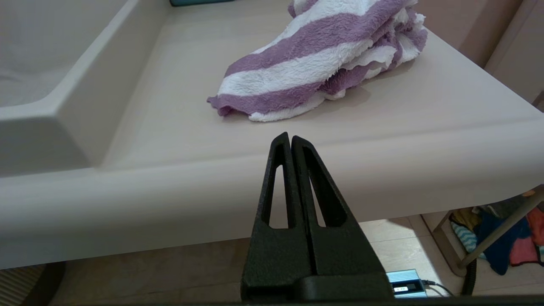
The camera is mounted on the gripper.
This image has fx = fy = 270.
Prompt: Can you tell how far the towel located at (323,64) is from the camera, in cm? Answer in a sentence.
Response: I'd estimate 20.6 centimetres.

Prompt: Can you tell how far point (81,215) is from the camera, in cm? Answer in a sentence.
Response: I'd estimate 18.9 centimetres.

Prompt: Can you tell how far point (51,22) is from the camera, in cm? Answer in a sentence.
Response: I'd estimate 39.2 centimetres.

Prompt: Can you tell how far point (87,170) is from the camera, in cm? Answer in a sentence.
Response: I'd estimate 20.3 centimetres.

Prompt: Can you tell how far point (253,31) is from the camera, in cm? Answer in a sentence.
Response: I'd estimate 36.5 centimetres.

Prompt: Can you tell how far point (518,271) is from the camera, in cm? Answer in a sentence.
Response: I'd estimate 89.5 centimetres.

